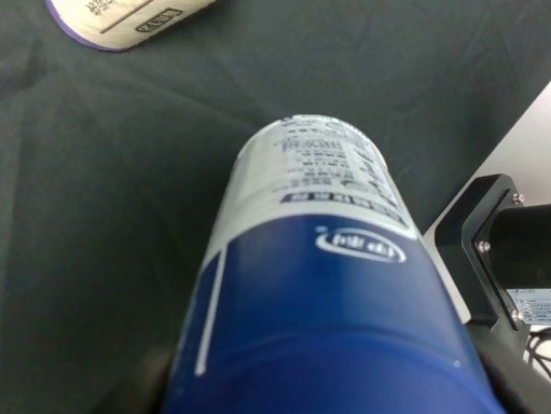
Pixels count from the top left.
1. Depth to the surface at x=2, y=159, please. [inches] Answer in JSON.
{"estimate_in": 10.9}
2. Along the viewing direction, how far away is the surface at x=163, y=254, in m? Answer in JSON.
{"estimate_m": 0.324}
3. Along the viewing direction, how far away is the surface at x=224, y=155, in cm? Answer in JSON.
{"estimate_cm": 35.2}
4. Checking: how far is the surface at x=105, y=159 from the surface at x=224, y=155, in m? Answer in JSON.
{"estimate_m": 0.070}
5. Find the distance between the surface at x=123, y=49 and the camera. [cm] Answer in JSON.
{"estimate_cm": 30.3}
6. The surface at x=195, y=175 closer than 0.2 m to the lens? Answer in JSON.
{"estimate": false}
